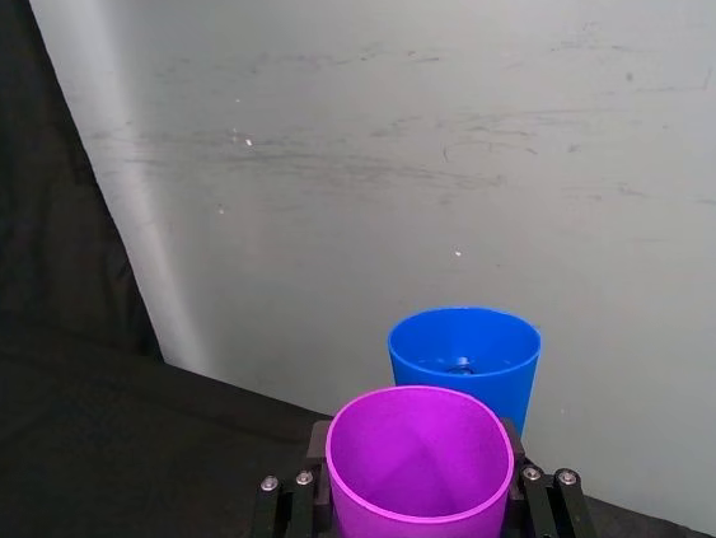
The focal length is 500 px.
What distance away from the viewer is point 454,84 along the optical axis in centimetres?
56.4

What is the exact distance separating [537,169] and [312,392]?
565 mm

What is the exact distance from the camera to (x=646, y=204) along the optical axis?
513 millimetres

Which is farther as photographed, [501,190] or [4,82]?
[4,82]

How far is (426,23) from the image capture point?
55.3 cm

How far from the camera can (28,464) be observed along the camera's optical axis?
1.387 ft

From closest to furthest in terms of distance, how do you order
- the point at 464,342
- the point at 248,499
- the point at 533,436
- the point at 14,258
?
the point at 464,342
the point at 248,499
the point at 533,436
the point at 14,258

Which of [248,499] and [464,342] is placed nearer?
[464,342]

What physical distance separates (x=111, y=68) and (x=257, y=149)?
11.84 inches

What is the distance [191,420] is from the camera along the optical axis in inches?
17.89

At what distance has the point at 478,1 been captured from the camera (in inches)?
20.40

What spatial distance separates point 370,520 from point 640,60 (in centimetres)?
51.8

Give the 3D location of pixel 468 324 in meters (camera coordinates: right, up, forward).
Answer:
(0.047, -0.024, 0.210)

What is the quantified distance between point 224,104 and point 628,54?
52.7 cm

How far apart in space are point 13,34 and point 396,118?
54.5cm

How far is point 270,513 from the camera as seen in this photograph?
0.407 feet

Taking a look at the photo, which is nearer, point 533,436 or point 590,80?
point 590,80

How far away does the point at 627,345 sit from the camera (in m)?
0.582

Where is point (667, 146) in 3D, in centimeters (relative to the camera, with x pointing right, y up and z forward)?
(30.7, 12.1, 48.4)

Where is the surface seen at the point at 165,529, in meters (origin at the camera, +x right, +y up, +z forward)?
(-0.134, -0.182, 0.349)

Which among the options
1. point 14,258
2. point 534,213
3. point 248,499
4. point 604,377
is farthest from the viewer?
point 14,258

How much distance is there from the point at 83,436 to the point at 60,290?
0.449 m

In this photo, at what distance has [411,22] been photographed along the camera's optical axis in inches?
22.09
